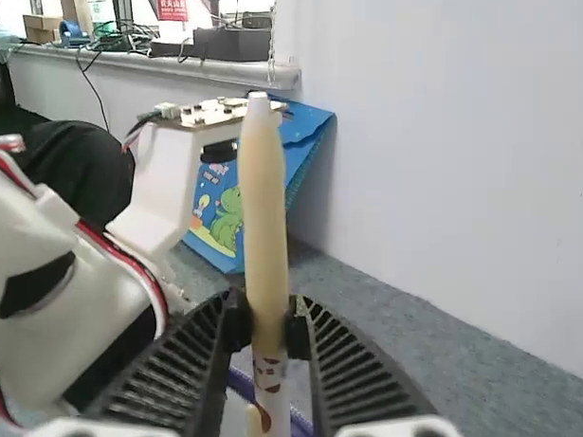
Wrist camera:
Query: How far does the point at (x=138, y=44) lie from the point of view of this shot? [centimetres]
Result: The camera is 115.4 centimetres from the point at (x=138, y=44).
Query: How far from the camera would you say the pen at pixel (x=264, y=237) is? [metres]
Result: Approximately 0.113 metres.
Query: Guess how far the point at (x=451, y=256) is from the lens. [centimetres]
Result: Roughly 51.1 centimetres.
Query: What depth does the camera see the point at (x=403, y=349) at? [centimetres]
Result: Roughly 46.3 centimetres from the viewpoint.
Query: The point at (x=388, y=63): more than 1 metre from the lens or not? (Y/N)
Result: N.
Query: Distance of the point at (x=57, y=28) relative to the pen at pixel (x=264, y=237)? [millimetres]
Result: That's roughly 1677 millimetres.
